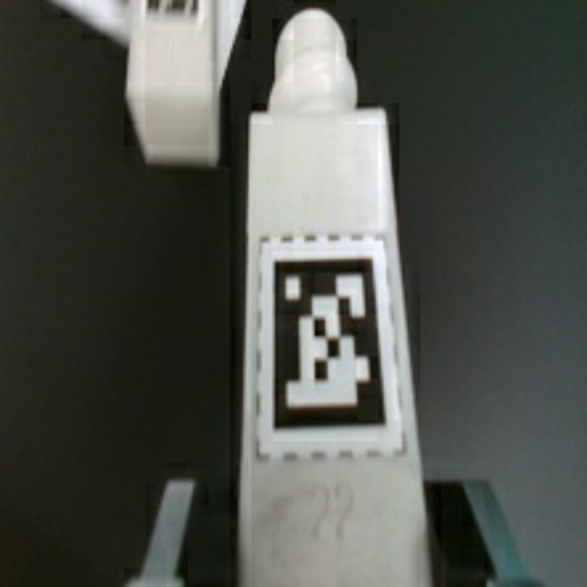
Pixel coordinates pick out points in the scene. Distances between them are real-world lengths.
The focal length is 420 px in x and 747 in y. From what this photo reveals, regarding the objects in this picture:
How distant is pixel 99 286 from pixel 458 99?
16.8 centimetres

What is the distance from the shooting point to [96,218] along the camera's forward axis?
173mm

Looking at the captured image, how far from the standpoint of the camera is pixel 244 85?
0.190 m

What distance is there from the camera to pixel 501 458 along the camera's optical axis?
0.171 meters

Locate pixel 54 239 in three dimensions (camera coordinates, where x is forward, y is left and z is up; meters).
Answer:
(0.170, 0.096, 0.012)

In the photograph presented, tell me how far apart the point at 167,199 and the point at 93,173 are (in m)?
0.031

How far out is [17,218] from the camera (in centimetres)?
17.0

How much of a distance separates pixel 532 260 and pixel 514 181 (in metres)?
0.023

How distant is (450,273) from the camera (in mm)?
183

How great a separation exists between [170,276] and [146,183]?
0.085ft

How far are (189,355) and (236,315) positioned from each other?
2.1 cm

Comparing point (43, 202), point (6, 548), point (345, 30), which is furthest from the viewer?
point (345, 30)

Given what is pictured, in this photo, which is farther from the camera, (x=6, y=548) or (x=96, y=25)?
(x=96, y=25)

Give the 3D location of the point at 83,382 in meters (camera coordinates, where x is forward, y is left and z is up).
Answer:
(0.161, 0.080, -0.019)

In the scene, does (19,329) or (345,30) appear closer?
(19,329)

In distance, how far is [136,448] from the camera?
0.521ft

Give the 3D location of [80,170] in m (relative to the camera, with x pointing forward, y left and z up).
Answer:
(0.176, 0.089, 0.029)

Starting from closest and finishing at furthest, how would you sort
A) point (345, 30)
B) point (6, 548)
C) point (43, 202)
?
point (6, 548), point (43, 202), point (345, 30)

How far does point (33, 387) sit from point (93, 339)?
0.023 meters

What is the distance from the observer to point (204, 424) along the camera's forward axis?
0.163 m

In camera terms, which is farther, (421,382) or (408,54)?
(408,54)

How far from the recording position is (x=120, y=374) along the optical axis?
6.42 inches

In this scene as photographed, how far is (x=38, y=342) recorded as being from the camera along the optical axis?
162mm
